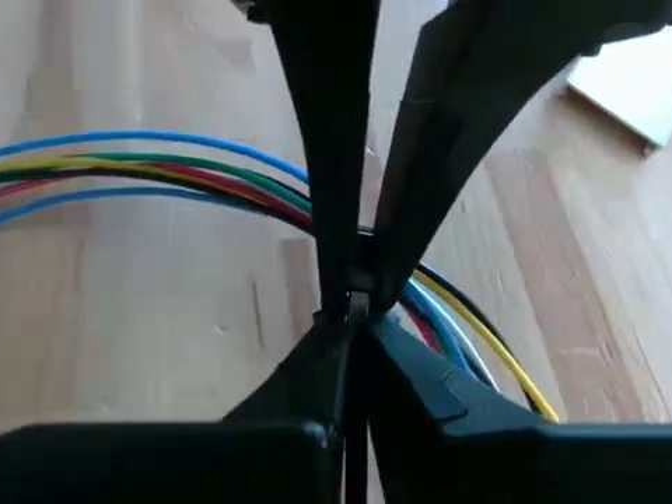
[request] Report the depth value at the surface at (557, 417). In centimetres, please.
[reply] About 14.6 centimetres.
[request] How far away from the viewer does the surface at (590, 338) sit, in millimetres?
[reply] About 161 millimetres.
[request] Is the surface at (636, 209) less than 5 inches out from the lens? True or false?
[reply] False.
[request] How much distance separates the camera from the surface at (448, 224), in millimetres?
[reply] About 166 millimetres.
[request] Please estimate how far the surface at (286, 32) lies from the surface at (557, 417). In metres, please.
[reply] About 0.138 metres.
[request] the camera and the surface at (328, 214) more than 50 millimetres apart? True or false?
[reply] True.
